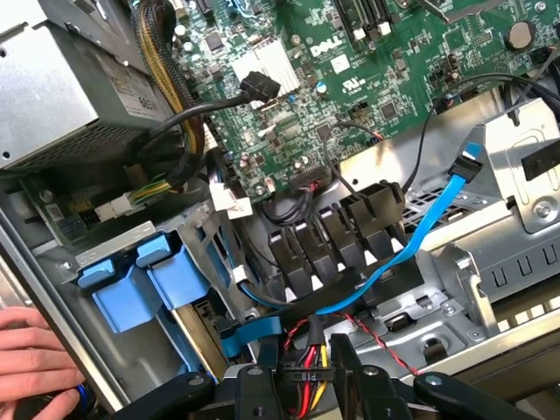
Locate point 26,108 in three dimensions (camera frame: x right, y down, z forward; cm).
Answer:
(-11.2, -4.7, 15.0)

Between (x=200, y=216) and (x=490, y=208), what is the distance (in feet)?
0.643

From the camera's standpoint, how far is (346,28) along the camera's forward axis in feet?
0.917

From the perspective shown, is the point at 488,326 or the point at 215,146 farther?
the point at 215,146

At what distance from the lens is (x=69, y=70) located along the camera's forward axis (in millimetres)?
148

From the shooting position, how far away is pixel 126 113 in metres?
0.188

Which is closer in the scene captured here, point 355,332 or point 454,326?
point 454,326

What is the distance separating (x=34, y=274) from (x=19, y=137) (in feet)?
0.209

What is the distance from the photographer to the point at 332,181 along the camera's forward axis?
32.2cm

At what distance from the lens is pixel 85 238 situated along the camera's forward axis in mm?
197

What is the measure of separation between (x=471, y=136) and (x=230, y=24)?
205 mm

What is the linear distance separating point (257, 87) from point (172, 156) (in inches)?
3.76

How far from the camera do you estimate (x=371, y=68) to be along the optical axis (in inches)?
11.41

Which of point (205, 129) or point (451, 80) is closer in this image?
point (205, 129)

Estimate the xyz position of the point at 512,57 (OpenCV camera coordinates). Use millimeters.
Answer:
(200, -134, 292)

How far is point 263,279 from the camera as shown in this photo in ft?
0.925

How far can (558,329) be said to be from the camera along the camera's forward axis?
176 millimetres
